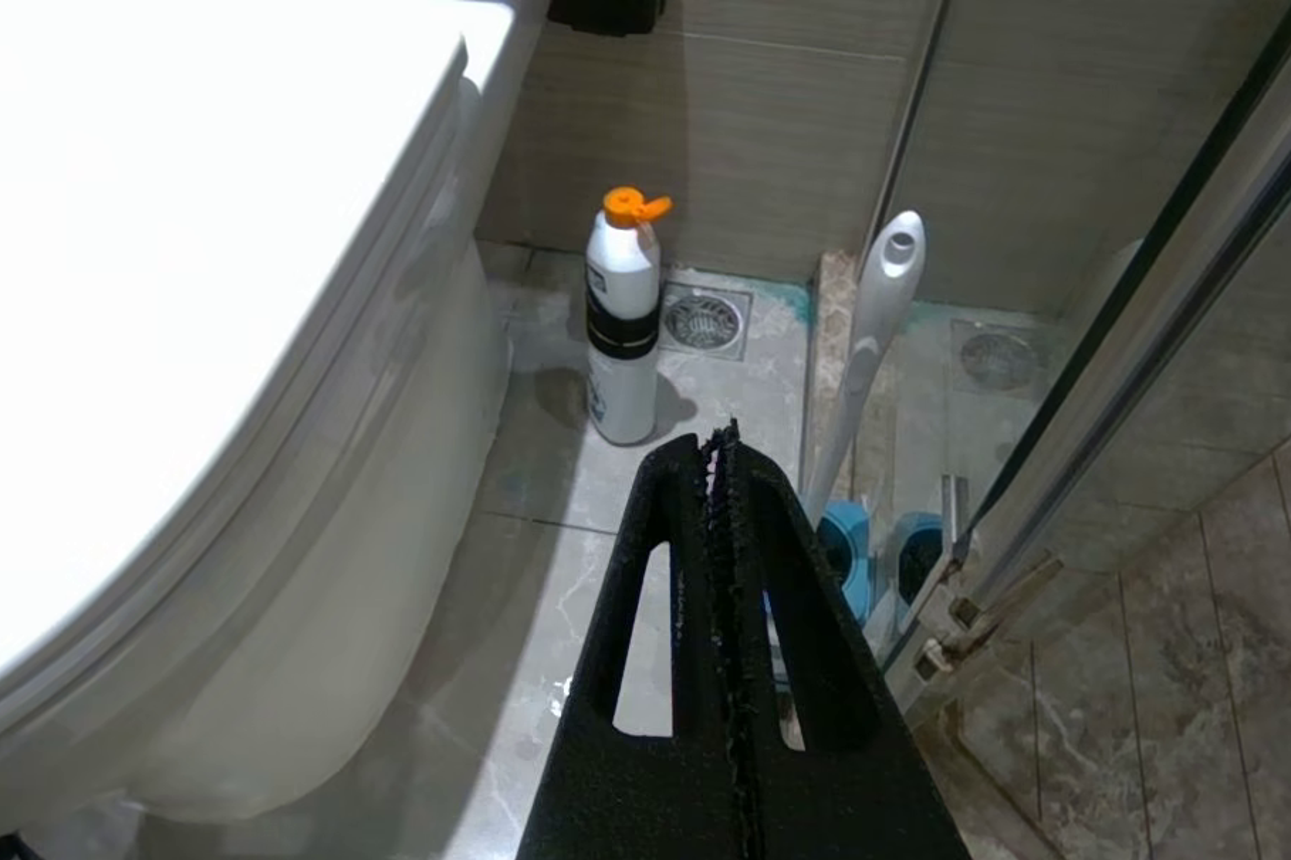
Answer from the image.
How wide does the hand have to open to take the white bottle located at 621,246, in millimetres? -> 54 millimetres
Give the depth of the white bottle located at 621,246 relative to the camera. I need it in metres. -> 0.644 metres
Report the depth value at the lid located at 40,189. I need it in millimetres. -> 386 millimetres
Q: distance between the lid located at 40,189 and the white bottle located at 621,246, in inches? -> 14.1 inches
